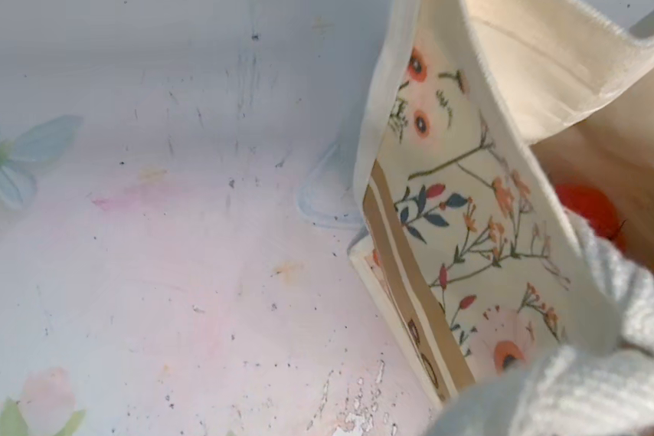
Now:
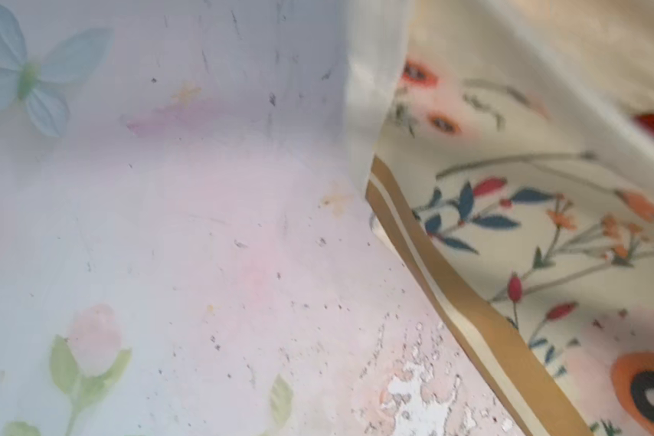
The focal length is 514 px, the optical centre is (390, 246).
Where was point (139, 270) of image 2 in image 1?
[97, 334]
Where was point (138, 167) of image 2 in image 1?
[102, 239]
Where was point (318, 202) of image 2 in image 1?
[270, 271]
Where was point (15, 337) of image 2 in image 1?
out of view
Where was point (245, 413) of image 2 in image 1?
out of view
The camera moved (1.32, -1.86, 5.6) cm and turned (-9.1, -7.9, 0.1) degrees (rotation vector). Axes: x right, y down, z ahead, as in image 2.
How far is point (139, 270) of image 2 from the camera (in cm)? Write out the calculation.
In image 1: (97, 334)
Lens distortion: small, but non-square pixels can throw off triangulation
Depth by eye: about 36.8 cm
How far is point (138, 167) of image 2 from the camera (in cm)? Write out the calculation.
In image 1: (102, 239)
Lens distortion: small
Without the rotation = (102, 239) rotated by (9.1, 7.9, -0.1) degrees = (186, 160)
Parallax in x = 186 - 138 = 48 px
Pixels from centre = 186 - 390 = -204 px
Depth = (focal length * move right - pixels from centre * move ahead) / parallax = (514 * 1.32 - (-204) * 5.6) / 48 = (678.48 - (-1142.4)) / 48 = 1820.88 / 48 = 37.9 cm
